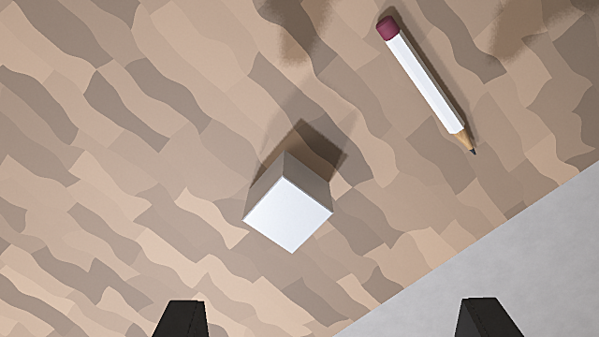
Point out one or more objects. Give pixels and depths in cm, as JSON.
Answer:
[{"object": "pencil", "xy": [423, 80], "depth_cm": 20.4}, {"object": "cube", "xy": [288, 202], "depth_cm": 20.5}]

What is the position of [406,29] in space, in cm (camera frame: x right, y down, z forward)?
(5.3, -6.8, 20.2)

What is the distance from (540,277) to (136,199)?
62.14 inches

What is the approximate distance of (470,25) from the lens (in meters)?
0.202

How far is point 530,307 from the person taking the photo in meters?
1.510

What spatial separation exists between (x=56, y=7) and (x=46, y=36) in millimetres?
16

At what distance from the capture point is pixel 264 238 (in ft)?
0.834

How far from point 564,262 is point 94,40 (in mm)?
1637

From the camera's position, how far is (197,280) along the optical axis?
0.268 meters

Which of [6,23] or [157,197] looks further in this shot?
[157,197]

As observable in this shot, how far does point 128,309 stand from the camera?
278 millimetres

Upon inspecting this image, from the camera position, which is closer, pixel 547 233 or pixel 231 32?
pixel 231 32

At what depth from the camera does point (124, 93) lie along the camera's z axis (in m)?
0.215

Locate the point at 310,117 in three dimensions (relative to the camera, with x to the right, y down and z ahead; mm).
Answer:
(6, -27, 221)

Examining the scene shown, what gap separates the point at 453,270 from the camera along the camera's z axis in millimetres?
1435

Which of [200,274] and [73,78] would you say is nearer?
[73,78]

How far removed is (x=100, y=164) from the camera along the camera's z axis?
0.232 meters

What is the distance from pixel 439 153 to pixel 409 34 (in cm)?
6.8
